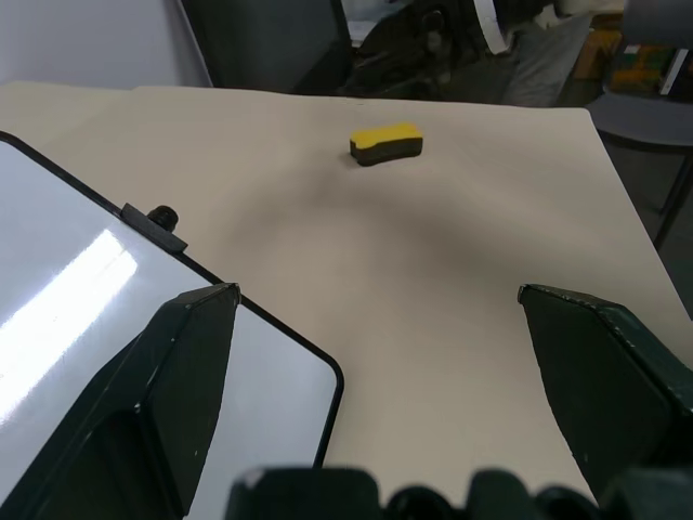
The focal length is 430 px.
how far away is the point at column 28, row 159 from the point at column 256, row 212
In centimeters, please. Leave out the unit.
20.6
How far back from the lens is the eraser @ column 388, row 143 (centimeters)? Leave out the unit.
43.8
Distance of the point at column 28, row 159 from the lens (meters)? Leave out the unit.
0.178
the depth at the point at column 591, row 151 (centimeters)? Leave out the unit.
45.1
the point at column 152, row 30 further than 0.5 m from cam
Yes.
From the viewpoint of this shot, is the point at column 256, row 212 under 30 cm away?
No.
